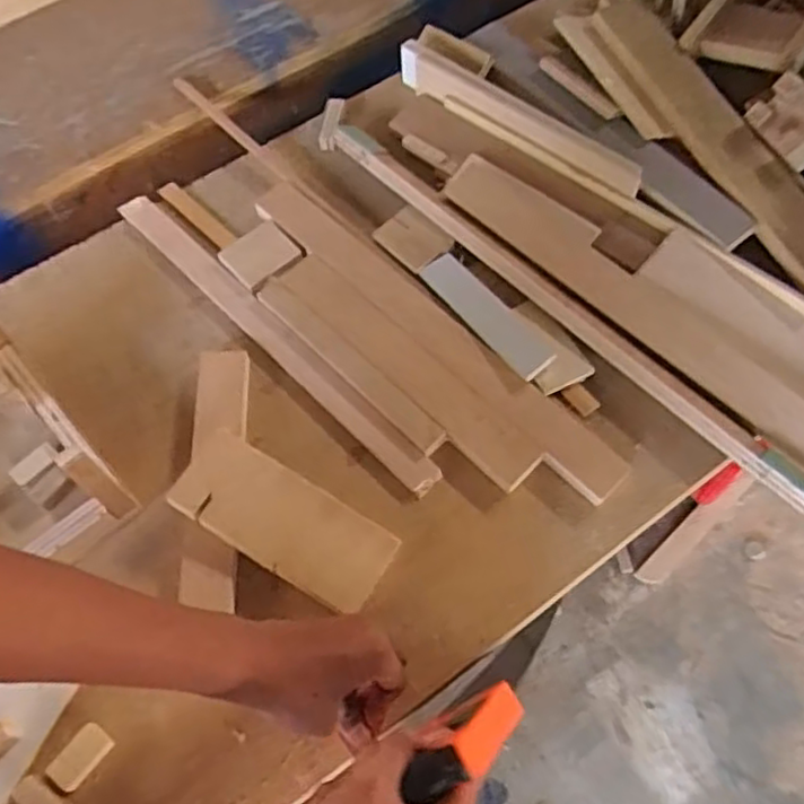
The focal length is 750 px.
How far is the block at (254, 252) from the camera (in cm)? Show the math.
Endpoints: (232, 274), (287, 234)
True span: about 6.3 cm
Span in pixels = sqrt((287 - 232)^2 + (274 - 234)^2) = 68 px
Distance from the camera = focal length * true span / span in pixels = 750 * 6.3 / 68 = 69.5 cm
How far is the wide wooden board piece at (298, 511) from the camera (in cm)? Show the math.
Endpoints: (188, 466), (377, 587)
True span: about 16.9 cm
Span in pixels = sqrt((377 - 188)^2 + (587 - 466)^2) = 224 px
Distance from the camera = focal length * true span / span in pixels = 750 * 16.9 / 224 = 56.6 cm
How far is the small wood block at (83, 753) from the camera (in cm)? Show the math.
Endpoints: (104, 730), (54, 787)
True span: about 5.3 cm
Span in pixels = sqrt((104 - 54)^2 + (787 - 730)^2) = 76 px
Distance from the camera = focal length * true span / span in pixels = 750 * 5.3 / 76 = 52.3 cm
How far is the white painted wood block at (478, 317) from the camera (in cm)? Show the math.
Endpoints: (433, 260), (545, 369)
True span: about 13.7 cm
Span in pixels = sqrt((545 - 433)^2 + (369 - 260)^2) = 156 px
Distance from the camera = focal length * true span / span in pixels = 750 * 13.7 / 156 = 65.9 cm
